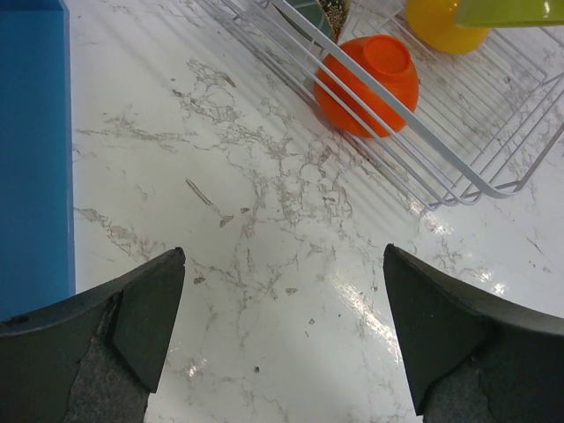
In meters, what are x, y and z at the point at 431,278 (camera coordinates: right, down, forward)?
(0.044, 0.020, 0.104)

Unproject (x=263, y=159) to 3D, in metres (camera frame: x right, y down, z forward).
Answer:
(-0.024, -0.056, 0.362)

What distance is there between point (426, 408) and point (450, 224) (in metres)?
0.302

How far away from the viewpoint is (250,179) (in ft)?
1.159

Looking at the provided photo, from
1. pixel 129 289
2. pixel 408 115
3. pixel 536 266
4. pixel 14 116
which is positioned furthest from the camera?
pixel 536 266

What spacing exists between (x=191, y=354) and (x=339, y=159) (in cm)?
24.0

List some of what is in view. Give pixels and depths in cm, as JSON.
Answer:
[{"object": "rack", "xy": [441, 150], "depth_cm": 26.7}]

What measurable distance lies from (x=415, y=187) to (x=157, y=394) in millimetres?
320

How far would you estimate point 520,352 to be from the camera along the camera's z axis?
0.062 meters

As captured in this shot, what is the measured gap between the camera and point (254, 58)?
1.313 ft

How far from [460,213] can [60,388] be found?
0.390 m

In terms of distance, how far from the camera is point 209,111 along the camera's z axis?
0.370m

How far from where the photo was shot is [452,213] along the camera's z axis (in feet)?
1.233

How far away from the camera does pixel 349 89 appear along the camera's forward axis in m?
0.306

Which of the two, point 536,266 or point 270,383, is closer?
point 270,383

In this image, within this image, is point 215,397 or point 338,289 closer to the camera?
point 215,397

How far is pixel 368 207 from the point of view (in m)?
0.363

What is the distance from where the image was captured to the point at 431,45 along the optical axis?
1.364 feet
